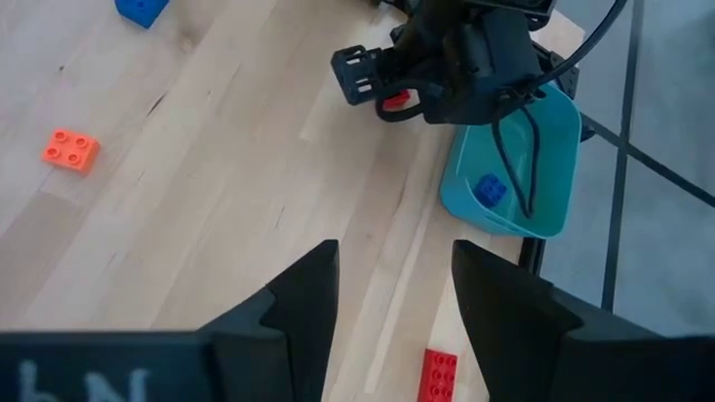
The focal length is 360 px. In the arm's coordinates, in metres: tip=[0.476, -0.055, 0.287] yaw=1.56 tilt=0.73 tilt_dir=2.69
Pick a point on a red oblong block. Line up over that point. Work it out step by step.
Red oblong block: at (439, 374)
Where the gripper would land: (263, 294)
Gap right in the picture ≈ 0.195 m
Gap up in the picture ≈ -0.084 m
Picture right, in the arm's axes = (cos(yaw), sin(yaw)) = (cos(1.56), sin(1.56)) = (0.011, 1.000)
Picture up, in the arm's axes = (-sin(yaw), cos(yaw)) = (-1.000, 0.011)
Move = gap right * picture right + gap up * picture up = 0.195 * (0.011, 1.000) + (-0.084) * (-1.000, 0.011) = (0.086, 0.194) m
New position = tip + move = (0.476, -0.055) + (0.086, 0.194) = (0.562, 0.139) m
Distance to move = sqrt(0.086^2 + 0.194^2) = 0.212 m
Lined up before moving (within 0.02 m)? 0.212 >= 0.02, so no
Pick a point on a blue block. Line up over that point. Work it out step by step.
Blue block: at (489, 191)
Where the gripper would land: (263, 294)
Gap right in the picture ≈ 0.275 m
Gap up in the picture ≈ 0.133 m
Picture right, in the arm's axes = (cos(yaw), sin(yaw)) = (cos(1.56), sin(1.56)) = (0.011, 1.000)
Picture up, in the arm's axes = (-sin(yaw), cos(yaw)) = (-1.000, 0.011)
Move = gap right * picture right + gap up * picture up = 0.275 * (0.011, 1.000) + 0.133 * (-1.000, 0.011) = (-0.130, 0.276) m
New position = tip + move = (0.476, -0.055) + (-0.130, 0.276) = (0.346, 0.221) m
Distance to move = sqrt((-0.130)^2 + 0.276^2) = 0.305 m
Lined up before moving (within 0.02 m)? 0.305 >= 0.02, so no
